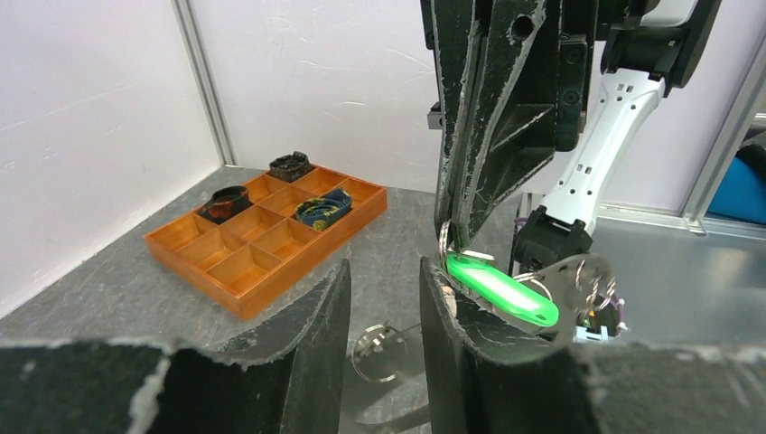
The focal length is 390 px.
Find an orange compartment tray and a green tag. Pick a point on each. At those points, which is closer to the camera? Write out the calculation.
Orange compartment tray: pixel (243, 258), depth ≈ 62.3 cm
Green tag: pixel (517, 300), depth ≈ 12.3 cm
Comparison: 12.3 < 62.3
Answer: green tag
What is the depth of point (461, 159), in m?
0.14
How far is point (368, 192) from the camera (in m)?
0.76
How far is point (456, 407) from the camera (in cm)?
6.9
